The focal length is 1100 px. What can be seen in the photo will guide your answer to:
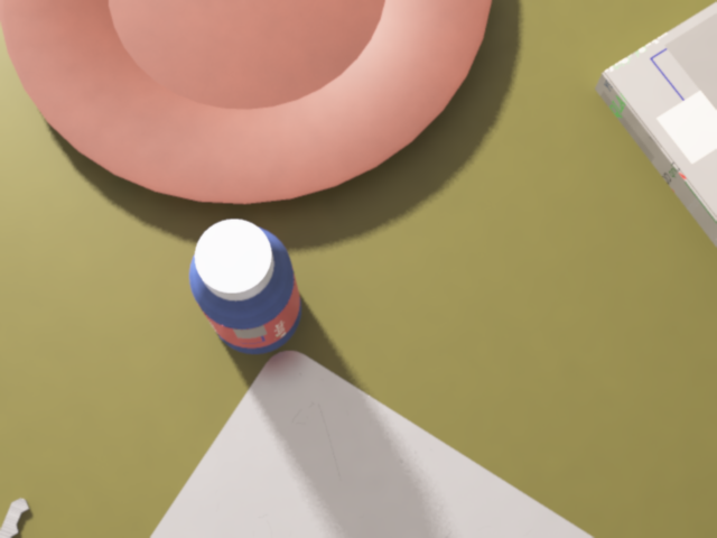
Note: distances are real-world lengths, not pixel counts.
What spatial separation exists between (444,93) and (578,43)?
0.079 m

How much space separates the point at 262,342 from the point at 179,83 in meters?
0.145

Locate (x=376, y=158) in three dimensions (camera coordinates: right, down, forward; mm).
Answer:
(9, -53, 525)

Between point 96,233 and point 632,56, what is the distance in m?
0.273

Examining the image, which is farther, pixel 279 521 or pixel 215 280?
pixel 279 521

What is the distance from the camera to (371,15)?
55.7 cm

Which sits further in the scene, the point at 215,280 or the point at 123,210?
the point at 123,210

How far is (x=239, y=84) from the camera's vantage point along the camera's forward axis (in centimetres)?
54.7

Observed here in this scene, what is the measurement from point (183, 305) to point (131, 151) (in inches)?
3.08

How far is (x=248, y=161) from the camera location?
1.732ft

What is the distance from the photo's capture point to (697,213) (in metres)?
0.525

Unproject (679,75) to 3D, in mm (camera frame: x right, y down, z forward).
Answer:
(155, -93, 530)

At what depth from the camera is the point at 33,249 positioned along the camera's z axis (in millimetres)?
530

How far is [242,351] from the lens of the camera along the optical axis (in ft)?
1.680

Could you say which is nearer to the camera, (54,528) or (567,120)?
(54,528)

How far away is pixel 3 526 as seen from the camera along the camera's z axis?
49.2 centimetres

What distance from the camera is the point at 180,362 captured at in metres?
0.514
